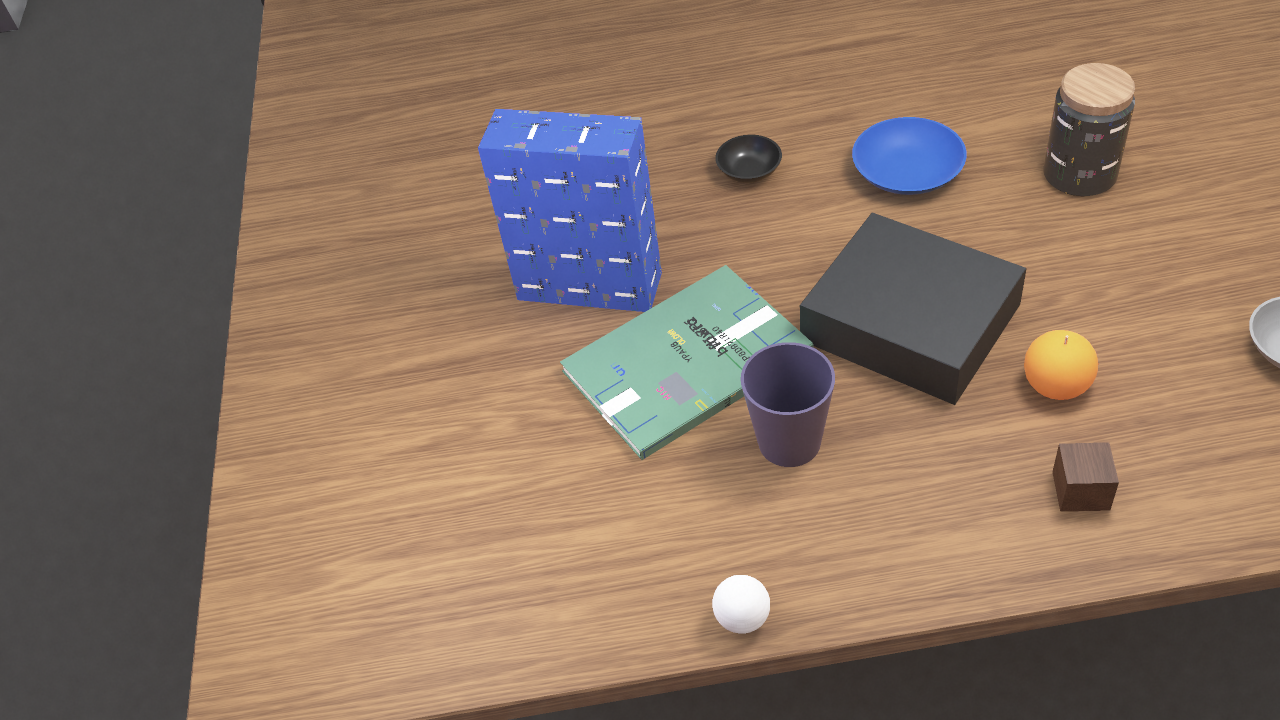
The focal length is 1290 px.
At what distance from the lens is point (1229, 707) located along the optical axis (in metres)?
1.715

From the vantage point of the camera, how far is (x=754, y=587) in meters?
1.101

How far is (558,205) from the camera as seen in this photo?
128.9 centimetres

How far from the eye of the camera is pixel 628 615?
1149 millimetres

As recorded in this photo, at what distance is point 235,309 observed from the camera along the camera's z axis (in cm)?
145.6

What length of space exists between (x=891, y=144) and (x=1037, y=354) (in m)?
0.384

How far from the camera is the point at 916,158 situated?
1493 mm

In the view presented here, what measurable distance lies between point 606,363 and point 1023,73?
0.668 m

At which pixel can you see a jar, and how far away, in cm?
(1089, 129), 135.3 cm

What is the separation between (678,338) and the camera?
4.385 feet

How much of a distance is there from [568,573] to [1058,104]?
2.356 feet

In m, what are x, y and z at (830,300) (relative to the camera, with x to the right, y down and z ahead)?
(0.192, -0.060, 1.293)

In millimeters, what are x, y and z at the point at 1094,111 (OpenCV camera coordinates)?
(473, -259, 1338)

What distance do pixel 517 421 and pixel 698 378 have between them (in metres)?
0.189

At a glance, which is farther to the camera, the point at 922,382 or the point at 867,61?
the point at 867,61

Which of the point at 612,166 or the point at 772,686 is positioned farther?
the point at 772,686

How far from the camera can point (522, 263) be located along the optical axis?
1369 millimetres

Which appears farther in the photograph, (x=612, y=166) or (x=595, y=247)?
(x=595, y=247)
